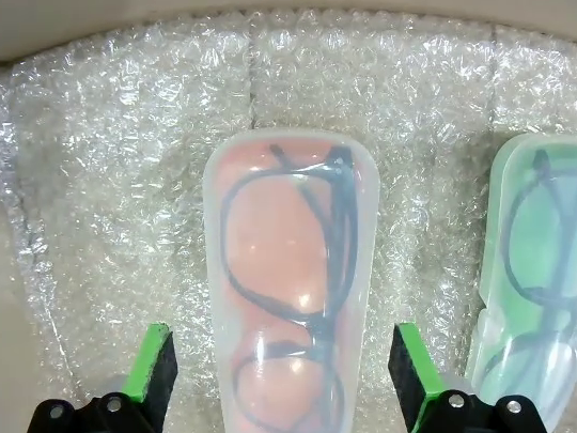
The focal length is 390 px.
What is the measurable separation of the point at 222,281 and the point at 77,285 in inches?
3.17

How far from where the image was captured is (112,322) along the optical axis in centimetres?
17.6

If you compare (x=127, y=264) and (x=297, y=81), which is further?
(x=127, y=264)

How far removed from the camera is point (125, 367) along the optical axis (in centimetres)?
18.5

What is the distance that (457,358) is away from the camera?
0.549 feet

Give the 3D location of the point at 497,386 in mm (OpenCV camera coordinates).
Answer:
(95, 77, 146)

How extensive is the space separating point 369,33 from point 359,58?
0.033ft

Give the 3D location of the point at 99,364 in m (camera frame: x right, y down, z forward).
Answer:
(-0.105, 0.080, 0.185)

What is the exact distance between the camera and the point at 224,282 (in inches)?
6.09

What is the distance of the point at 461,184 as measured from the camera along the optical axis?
145 mm

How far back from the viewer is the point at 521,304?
0.132 m

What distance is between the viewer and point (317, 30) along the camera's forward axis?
0.125 m

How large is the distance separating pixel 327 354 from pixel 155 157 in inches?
4.39

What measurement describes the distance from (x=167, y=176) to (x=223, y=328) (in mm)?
69

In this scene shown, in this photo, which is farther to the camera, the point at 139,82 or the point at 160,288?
the point at 160,288

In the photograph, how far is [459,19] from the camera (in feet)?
0.380
